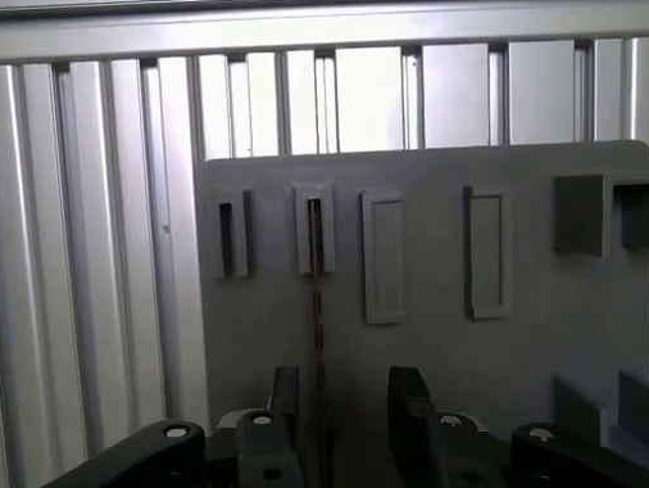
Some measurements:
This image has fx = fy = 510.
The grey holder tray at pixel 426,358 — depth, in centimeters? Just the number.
23.4
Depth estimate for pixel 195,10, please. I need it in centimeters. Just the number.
22.6
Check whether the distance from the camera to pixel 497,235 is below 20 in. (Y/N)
Y.
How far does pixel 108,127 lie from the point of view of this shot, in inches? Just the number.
8.9
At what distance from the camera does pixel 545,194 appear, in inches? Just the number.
9.0
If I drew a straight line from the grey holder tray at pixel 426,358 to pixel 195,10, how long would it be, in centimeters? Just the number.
18.9
